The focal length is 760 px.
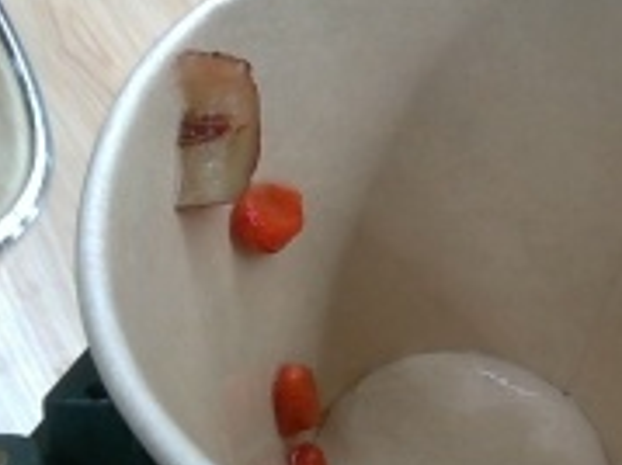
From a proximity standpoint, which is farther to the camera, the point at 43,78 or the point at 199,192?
the point at 43,78

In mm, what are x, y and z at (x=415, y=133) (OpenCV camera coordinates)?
(17, -15, 118)

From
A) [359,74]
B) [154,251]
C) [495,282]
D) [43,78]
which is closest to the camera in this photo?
[154,251]

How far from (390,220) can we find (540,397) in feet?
0.183

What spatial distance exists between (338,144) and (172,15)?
0.316m

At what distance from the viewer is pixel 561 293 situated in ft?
0.457

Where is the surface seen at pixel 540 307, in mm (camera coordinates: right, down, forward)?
(46, 15, 146)

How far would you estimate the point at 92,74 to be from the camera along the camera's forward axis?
0.362 metres

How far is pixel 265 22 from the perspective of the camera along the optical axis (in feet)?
0.296

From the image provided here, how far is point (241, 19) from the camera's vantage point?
0.290 feet

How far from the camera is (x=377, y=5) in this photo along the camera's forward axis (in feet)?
0.313

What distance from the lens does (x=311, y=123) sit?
0.105m

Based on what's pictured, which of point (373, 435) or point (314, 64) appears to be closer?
point (314, 64)

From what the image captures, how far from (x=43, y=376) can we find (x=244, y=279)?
20.0 cm

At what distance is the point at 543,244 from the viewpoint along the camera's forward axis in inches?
5.23

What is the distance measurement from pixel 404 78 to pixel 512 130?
0.066 feet

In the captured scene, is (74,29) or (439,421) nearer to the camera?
(439,421)

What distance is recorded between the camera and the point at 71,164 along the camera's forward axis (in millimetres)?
334

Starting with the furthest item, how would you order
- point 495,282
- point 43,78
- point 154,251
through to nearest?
point 43,78 > point 495,282 > point 154,251

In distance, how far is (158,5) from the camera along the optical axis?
402 millimetres

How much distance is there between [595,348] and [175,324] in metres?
0.089

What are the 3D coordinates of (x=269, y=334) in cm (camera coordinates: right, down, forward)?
(-0.7, 1.7, 12.8)
